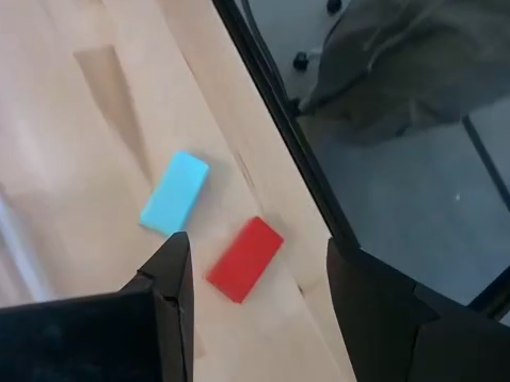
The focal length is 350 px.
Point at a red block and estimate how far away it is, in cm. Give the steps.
Location: (237, 271)
Endpoints: (222, 291), (270, 227)
Span in pixels = sqrt((270 - 222)^2 + (291 - 227)^2) = 80 px
Real span: about 6.1 cm
Distance = focal length * real span / span in pixels = 350 * 6.1 / 80 = 26.7 cm
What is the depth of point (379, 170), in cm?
35.5
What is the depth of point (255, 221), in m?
0.271
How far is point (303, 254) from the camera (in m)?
0.293
